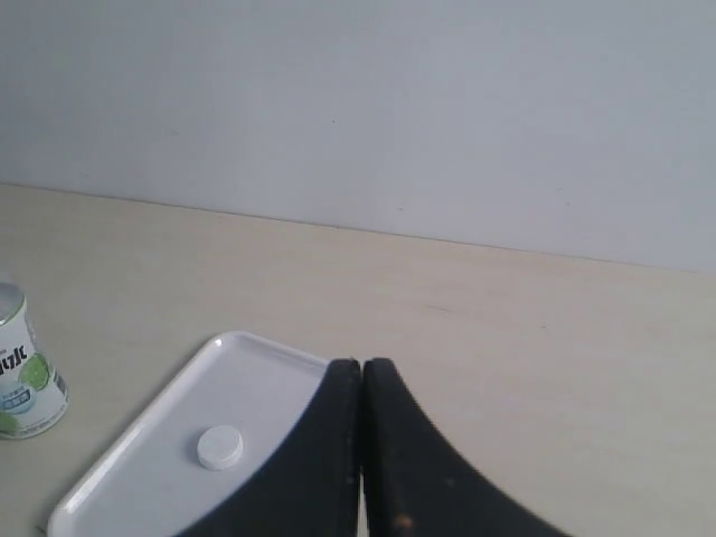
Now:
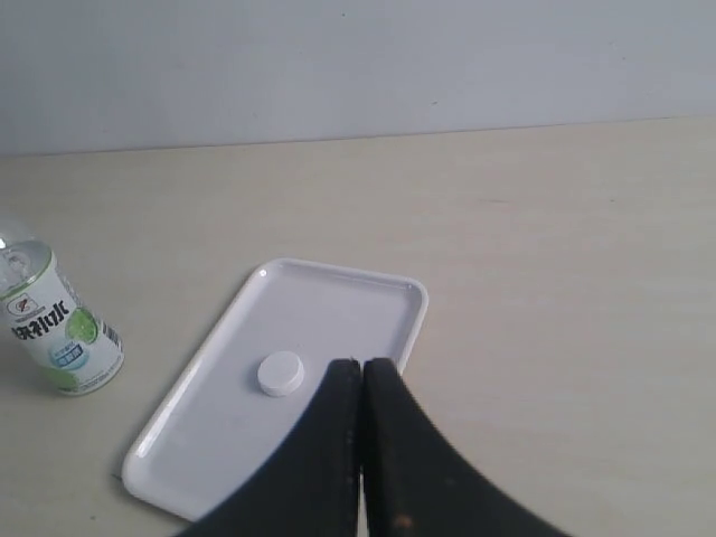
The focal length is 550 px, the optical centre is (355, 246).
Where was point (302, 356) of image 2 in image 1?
[243, 432]
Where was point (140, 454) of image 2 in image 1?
[69, 510]
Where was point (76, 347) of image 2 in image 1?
[25, 392]
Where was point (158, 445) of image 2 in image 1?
[87, 503]
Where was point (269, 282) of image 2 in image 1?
[222, 353]
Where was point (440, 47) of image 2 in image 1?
[413, 164]
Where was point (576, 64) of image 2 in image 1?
[527, 201]
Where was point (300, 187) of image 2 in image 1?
[267, 264]
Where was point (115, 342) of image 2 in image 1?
[62, 392]
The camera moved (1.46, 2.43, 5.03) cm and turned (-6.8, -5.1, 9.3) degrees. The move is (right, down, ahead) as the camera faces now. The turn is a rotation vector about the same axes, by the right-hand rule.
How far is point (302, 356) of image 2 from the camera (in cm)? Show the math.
Match in image 1: (243, 432)
Lens distortion: small
With the camera's turn undone = (243, 432) rotated by (6.8, 5.1, -9.3) degrees = (321, 371)
Disparity in x = 321 - 302 = 19 px
Pixels from centre = 321 - 355 = -34 px
Depth = (focal length * move right - pixels from centre * move ahead) / disparity = (550 * 1.46 - (-34) * 5.03) / 19 = (803 - (-171.02)) / 19 = 974.02 / 19 = 51.3 cm
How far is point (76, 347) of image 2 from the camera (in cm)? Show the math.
Match in image 1: (25, 392)
Lens distortion: small
With the camera's turn undone = (25, 392) rotated by (6.8, 5.1, -9.3) degrees = (117, 363)
Disparity in x = 117 - 76 = 41 px
Pixels from centre = 117 - 355 = -238 px
Depth = (focal length * move right - pixels from centre * move ahead) / disparity = (550 * 1.46 - (-238) * 5.03) / 41 = (803 - (-1197.14)) / 41 = 2000.14 / 41 = 48.8 cm
